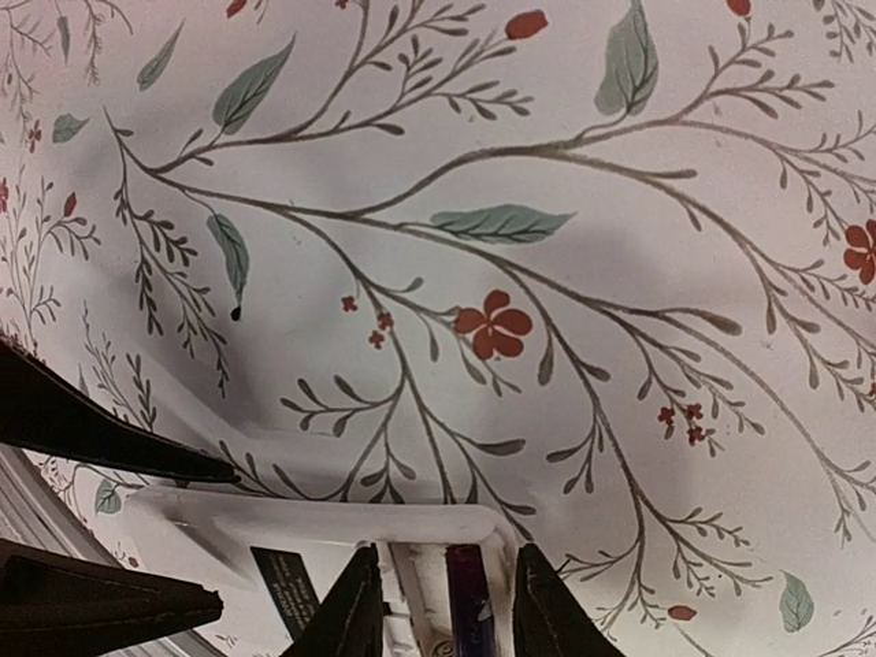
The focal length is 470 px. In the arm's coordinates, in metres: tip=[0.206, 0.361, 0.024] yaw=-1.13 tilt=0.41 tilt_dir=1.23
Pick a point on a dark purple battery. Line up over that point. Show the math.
Dark purple battery: at (472, 622)
Going straight down, the gripper lands at: (446, 564)
Offset right in the picture ≈ 0.007 m
Offset up in the picture ≈ -0.013 m
Picture right, in the arm's axes = (cos(yaw), sin(yaw)) = (cos(-1.13), sin(-1.13)) = (0.427, -0.904)
Picture up, in the arm's axes = (-sin(yaw), cos(yaw)) = (0.904, 0.427)
Move = offset right * picture right + offset up * picture up = 0.007 * (0.427, -0.904) + (-0.013) * (0.904, 0.427) = (-0.009, -0.012) m
New position = tip + move = (0.206, 0.361) + (-0.009, -0.012) = (0.197, 0.349) m
Length of the move = sqrt((-0.009)^2 + (-0.012)^2) = 0.015 m
Lined up before the move (within 0.02 m)? 0.015 < 0.02, so yes
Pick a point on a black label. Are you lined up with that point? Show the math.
Black label: at (284, 574)
Going straight down, the gripper lands at: (446, 564)
Offset right in the picture ≈ -0.044 m
Offset up in the picture ≈ -0.014 m
Picture right, in the arm's axes = (cos(yaw), sin(yaw)) = (cos(-1.13), sin(-1.13)) = (0.427, -0.904)
Picture up, in the arm's axes = (-sin(yaw), cos(yaw)) = (0.904, 0.427)
Move = offset right * picture right + offset up * picture up = -0.044 * (0.427, -0.904) + (-0.014) * (0.904, 0.427) = (-0.031, 0.034) m
New position = tip + move = (0.206, 0.361) + (-0.031, 0.034) = (0.175, 0.395) m
Length of the move = sqrt((-0.031)^2 + 0.034^2) = 0.046 m
Lined up (within 0.02 m)? 0.046 >= 0.02, so no
